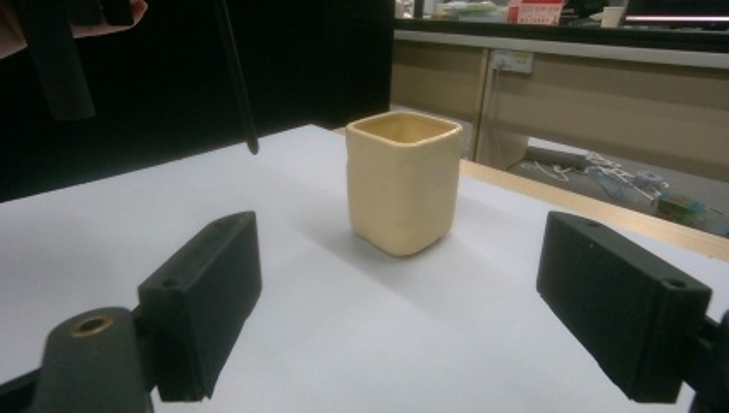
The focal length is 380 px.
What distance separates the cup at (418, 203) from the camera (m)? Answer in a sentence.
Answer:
The z-distance from the camera to the cup at (418, 203) is 0.313 m.
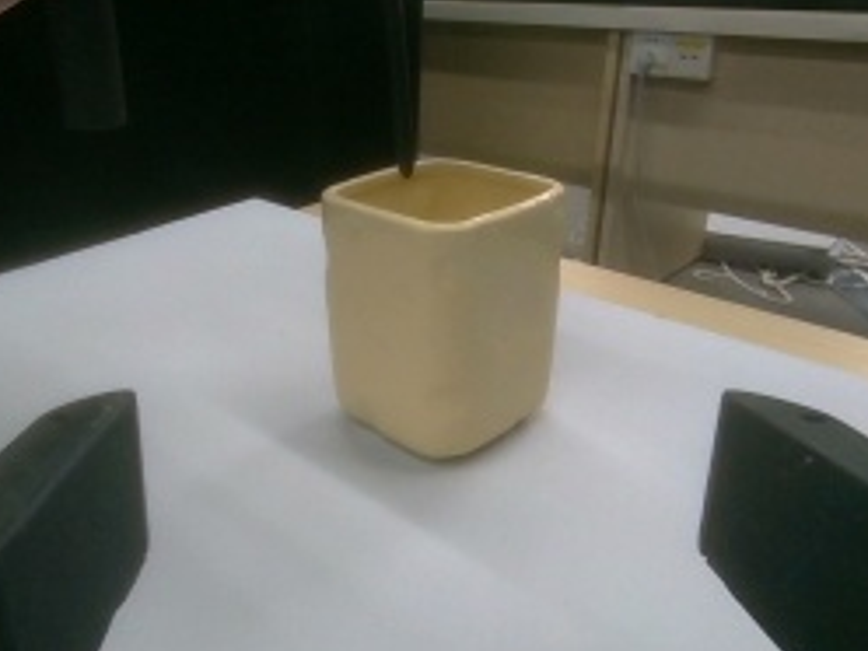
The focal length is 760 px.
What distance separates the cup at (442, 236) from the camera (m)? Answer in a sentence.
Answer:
The z-distance from the camera to the cup at (442, 236) is 0.280 m.
